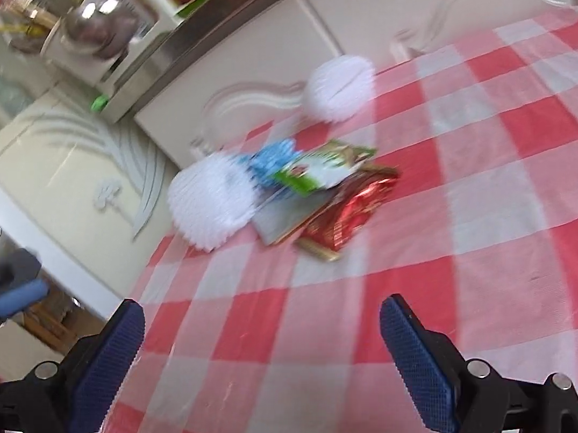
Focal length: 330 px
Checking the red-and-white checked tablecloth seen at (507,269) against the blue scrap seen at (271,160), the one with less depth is the red-and-white checked tablecloth.
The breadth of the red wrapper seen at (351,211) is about 27 mm.
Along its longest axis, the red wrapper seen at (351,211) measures 80 mm.
